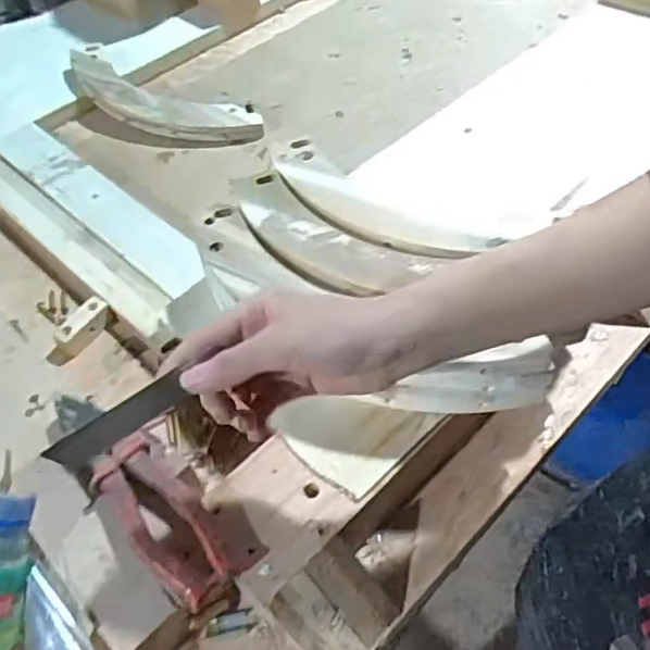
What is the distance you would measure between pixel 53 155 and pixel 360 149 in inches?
13.45

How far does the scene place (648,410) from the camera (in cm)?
107.3

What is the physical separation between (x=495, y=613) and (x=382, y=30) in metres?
0.990

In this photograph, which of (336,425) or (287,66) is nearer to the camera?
(336,425)

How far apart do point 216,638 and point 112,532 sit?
95 mm

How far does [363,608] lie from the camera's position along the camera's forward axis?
15.90 inches

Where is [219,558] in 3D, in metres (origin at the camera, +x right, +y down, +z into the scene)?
(-0.063, 0.139, 0.388)

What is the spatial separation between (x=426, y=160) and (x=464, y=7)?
0.404 metres

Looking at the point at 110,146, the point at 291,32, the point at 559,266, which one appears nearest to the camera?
the point at 559,266

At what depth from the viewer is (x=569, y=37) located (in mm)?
756

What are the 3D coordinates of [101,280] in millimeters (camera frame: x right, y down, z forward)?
(-205, -40, 597)

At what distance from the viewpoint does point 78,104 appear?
0.798 meters

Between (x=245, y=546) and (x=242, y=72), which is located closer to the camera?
(x=245, y=546)

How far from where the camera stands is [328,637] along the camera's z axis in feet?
1.272

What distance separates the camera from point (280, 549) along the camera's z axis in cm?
40.4

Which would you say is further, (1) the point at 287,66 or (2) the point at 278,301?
(1) the point at 287,66

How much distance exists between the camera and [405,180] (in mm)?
597

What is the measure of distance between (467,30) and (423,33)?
0.195ft

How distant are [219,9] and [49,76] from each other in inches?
9.59

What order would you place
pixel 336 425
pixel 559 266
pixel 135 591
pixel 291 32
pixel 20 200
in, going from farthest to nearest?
pixel 291 32 → pixel 20 200 → pixel 336 425 → pixel 135 591 → pixel 559 266

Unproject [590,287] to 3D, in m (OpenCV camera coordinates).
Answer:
(0.136, -0.019, 0.332)

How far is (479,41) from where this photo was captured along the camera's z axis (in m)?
0.844

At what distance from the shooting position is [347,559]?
0.405 metres
